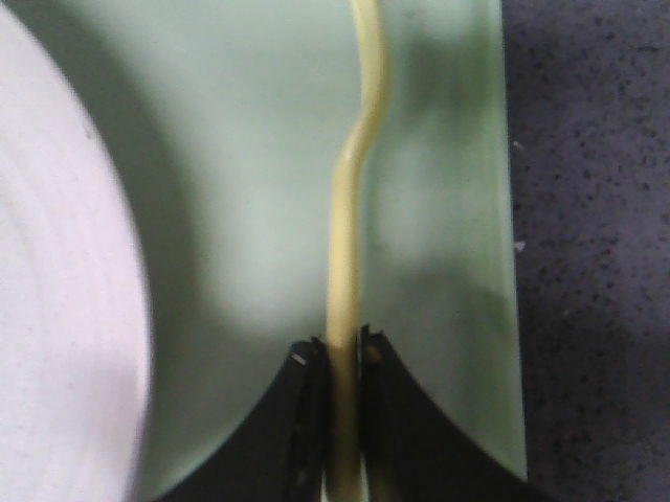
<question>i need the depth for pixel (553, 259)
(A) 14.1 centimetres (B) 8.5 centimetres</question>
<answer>(A)</answer>
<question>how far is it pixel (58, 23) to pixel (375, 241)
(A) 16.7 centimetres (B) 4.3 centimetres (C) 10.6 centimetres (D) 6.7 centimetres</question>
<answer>(C)</answer>
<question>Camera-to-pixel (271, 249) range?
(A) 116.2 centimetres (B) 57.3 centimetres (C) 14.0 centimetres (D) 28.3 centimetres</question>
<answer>(C)</answer>
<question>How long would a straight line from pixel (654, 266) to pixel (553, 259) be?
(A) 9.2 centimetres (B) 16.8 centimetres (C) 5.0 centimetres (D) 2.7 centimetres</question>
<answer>(D)</answer>
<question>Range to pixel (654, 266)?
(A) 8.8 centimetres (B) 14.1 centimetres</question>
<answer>(B)</answer>
